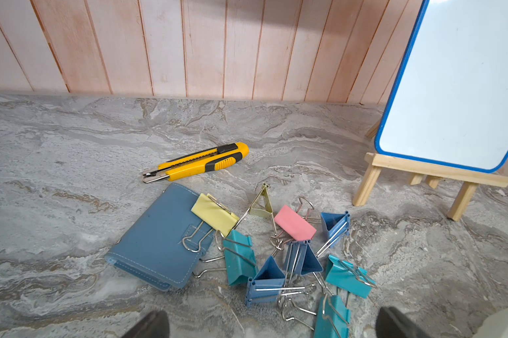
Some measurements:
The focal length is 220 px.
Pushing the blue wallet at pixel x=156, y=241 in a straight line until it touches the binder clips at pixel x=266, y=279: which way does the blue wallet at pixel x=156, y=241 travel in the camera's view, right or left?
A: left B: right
B: right

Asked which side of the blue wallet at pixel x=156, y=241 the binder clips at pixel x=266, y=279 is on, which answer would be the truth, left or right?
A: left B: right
B: right

